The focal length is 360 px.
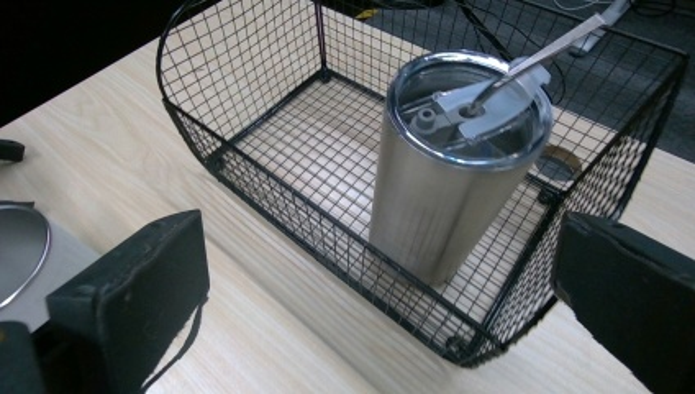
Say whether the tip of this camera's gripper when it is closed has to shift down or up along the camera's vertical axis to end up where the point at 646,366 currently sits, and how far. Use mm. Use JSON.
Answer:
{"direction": "down", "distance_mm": 24}

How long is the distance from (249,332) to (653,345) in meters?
0.283

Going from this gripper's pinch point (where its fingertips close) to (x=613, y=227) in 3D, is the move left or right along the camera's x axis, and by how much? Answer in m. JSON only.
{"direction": "right", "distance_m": 0.047}

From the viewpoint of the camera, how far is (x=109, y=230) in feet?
1.156

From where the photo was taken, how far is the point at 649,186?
364mm

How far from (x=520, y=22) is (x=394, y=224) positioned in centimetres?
166.5

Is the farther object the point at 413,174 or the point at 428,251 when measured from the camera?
the point at 428,251

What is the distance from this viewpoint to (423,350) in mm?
285

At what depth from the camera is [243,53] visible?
1.633 feet

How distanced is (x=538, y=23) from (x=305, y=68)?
1.468 meters

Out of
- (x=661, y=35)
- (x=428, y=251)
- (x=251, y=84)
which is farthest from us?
(x=661, y=35)

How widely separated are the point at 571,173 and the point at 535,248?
0.379 ft

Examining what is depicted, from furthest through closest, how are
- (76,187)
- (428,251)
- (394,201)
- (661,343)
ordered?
(76,187) > (428,251) > (394,201) > (661,343)

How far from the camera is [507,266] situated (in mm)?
320

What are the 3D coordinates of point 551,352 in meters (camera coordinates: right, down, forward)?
(0.163, 0.124, 0.282)

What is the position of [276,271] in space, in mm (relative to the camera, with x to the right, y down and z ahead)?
(-64, 68, 323)

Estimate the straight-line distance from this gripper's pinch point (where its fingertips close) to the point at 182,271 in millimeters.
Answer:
60

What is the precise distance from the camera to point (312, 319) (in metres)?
0.300

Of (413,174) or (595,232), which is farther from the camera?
(413,174)

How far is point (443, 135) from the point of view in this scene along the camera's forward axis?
18.0cm

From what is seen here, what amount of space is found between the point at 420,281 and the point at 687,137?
58.62 inches

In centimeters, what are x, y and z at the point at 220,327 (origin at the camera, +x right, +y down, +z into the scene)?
(-10.6, 11.0, 29.9)

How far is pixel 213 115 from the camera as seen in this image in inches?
16.99

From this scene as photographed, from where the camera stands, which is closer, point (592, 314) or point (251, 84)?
point (592, 314)

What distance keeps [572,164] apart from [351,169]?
0.240 meters

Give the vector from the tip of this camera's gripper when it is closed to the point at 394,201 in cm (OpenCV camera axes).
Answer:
(2.0, -0.4, 10.7)

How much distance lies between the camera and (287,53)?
0.498 meters
